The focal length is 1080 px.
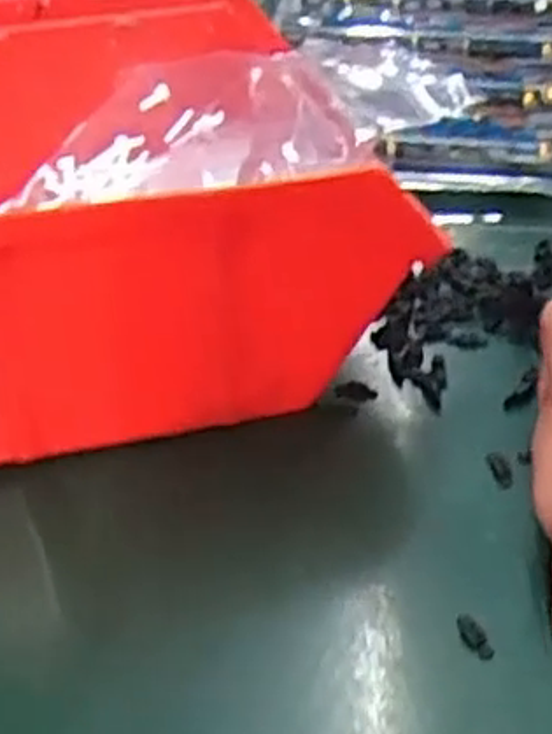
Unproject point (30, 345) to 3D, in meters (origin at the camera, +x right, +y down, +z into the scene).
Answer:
(-0.052, -0.004, 0.228)

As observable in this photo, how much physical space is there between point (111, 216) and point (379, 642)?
0.097 metres

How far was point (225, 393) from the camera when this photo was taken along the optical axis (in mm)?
251

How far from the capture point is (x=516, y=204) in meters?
0.328

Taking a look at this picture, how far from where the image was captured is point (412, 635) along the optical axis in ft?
0.680

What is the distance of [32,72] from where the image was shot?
0.312m

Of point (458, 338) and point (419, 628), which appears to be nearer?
point (419, 628)

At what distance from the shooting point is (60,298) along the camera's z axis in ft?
0.727

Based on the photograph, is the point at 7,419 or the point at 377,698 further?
the point at 7,419

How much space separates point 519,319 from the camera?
28.7cm

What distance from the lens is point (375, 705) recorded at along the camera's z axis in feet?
0.635

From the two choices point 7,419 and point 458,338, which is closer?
point 7,419

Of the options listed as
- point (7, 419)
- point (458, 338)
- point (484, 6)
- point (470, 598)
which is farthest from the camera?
point (484, 6)

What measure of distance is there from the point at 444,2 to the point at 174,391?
260 millimetres

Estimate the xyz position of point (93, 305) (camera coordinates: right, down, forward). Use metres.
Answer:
(-0.038, -0.012, 0.225)

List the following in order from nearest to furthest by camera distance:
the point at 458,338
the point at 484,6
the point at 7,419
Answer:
the point at 7,419
the point at 458,338
the point at 484,6

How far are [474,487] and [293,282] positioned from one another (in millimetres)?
61

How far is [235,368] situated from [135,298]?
32mm

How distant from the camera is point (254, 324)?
0.789 ft

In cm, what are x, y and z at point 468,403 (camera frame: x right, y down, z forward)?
(4.7, 0.9, 26.3)

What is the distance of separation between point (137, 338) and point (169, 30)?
0.399 ft

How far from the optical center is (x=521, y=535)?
0.232 m

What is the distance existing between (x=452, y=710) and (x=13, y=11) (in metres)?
0.221
